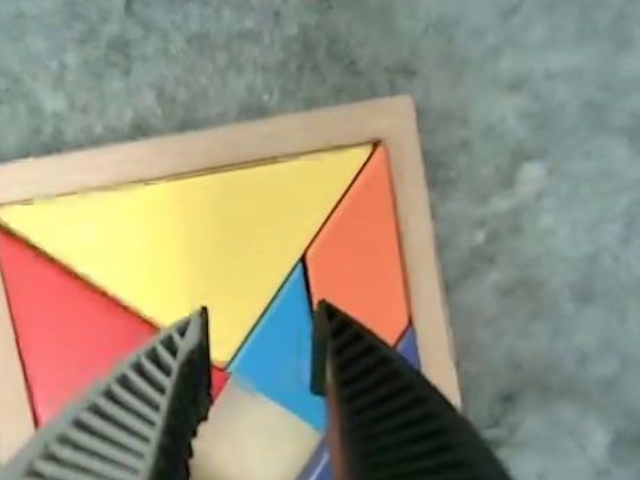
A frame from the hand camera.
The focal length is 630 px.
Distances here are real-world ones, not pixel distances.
Any idea how far pixel (295, 22) is from pixel (261, 85)?
20 millimetres
how far is pixel (172, 369) from pixel (89, 400) in real life
15 millimetres
nearer the camera? pixel (172, 369) or pixel (379, 311)
a. pixel (379, 311)
b. pixel (172, 369)
b
What's the camera's distance to pixel (615, 340)?
a. 194 millimetres
b. 112 millimetres
a
How far does pixel (295, 22) lie from the point of view of this shot?
a. 86 millimetres
b. 174 millimetres
b
Tell me the distance from the viewpoint to pixel (167, 142).
a. 260 millimetres
b. 158 millimetres
b
Give the depth of pixel (89, 400) relative to the camera.
a. 61 millimetres
b. 97 millimetres
b
At what distance from the camera does pixel (261, 85) appear?
a. 173 millimetres
b. 104 millimetres
c. 287 millimetres
a
